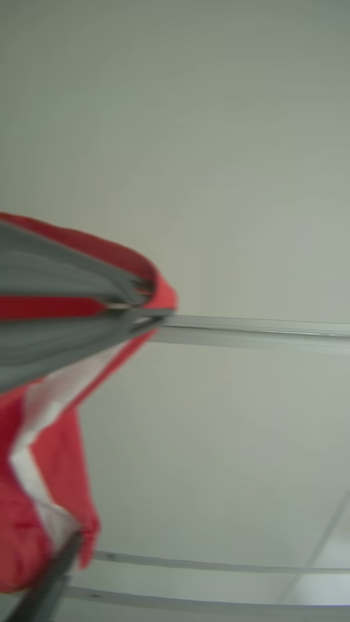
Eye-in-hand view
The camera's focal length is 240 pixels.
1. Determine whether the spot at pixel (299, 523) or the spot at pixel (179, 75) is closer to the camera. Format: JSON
{"answer": "spot at pixel (179, 75)"}
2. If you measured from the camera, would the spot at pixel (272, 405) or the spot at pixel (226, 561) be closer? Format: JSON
{"answer": "spot at pixel (272, 405)"}
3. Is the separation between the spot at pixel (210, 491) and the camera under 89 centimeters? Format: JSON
{"answer": true}
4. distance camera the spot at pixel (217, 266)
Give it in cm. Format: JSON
{"answer_cm": 44.5}
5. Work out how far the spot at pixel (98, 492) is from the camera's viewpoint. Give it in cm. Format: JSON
{"answer_cm": 73.3}
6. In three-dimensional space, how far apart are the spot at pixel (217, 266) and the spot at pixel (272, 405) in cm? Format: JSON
{"answer_cm": 36.3}
